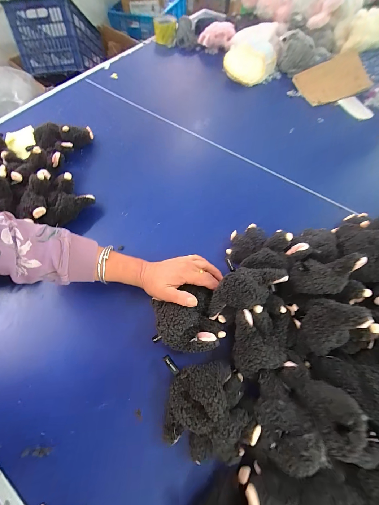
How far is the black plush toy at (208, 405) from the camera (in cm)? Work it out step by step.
Edges: (209, 361), (208, 458)
True span ≈ 13.9 cm
Span in pixels = √((209 - 208)² + (458 - 361)²) = 97 px
Focal length ≈ 210 px
Distance = focal length × true span / span in pixels = 210 × 13.9 / 97 = 30.1 cm
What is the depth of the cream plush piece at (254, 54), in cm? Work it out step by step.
Edges: (251, 26), (250, 86)
True span ≈ 21.7 cm
Span in pixels = √((251 - 250)² + (86 - 26)²) = 60 px
Distance = focal length × true span / span in pixels = 210 × 21.7 / 60 = 76.0 cm
